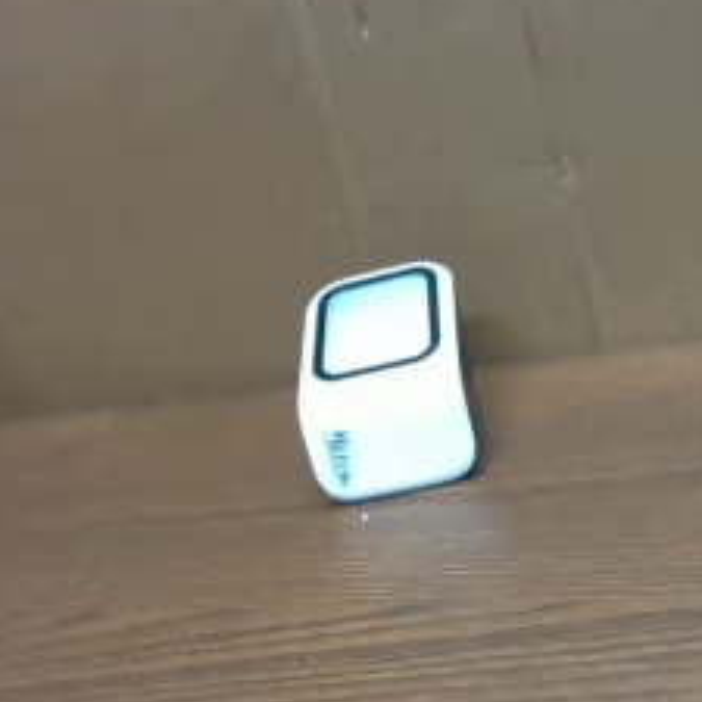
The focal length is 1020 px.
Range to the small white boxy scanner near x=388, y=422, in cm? About 53.2 cm
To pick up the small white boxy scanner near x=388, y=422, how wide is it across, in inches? About 3.5 in
